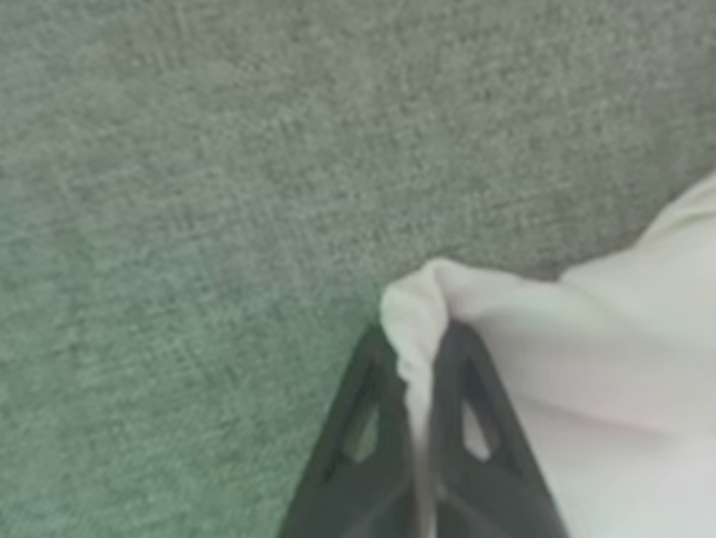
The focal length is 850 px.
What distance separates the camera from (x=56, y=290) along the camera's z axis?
11.3 centimetres

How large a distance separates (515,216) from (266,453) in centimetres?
4.5

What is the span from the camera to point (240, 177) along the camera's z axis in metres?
0.106

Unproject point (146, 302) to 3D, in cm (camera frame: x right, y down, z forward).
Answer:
(-2.6, 0.4, 11.2)

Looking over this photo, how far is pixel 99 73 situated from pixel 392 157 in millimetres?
37

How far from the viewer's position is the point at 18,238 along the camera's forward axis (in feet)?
0.366

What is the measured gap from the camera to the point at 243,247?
10.9 cm

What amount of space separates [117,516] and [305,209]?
50 mm

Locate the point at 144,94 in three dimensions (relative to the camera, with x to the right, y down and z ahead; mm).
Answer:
(-26, -21, 105)

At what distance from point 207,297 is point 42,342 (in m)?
0.023

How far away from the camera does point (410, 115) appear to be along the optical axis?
0.102 m

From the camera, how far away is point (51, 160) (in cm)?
10.8

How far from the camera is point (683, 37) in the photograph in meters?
0.097

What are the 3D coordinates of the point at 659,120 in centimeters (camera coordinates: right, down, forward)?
(3.6, -1.8, 9.9)

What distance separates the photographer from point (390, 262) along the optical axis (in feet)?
0.350

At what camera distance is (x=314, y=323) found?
110mm
